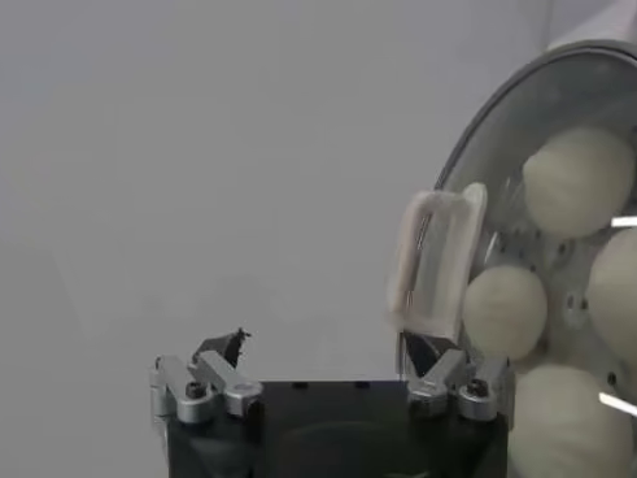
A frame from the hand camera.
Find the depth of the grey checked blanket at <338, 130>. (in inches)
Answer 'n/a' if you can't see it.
n/a

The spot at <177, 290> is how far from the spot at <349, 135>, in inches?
12.2

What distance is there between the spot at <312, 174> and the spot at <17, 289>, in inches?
15.5

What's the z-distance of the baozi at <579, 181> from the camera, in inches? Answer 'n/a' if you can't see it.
12.7

